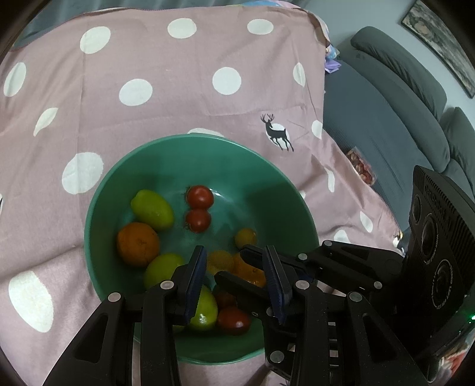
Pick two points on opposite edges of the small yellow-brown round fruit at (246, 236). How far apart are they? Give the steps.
True size ≈ 2.6 cm
Edges: (234, 240), (256, 234)
Size in pixels = √((256 − 234)² + (240 − 234)²) = 23 px
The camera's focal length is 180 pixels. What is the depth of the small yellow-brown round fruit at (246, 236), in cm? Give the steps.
Depth = focal length × true size ÷ size in pixels = 180 × 2.6 ÷ 23 = 20.3 cm
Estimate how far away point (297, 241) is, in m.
0.186
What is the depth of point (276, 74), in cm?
34.8
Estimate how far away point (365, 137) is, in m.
0.447
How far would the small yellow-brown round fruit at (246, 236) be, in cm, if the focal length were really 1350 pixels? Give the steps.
Depth = focal length × true size ÷ size in pixels = 1350 × 2.6 ÷ 23 = 152.6 cm
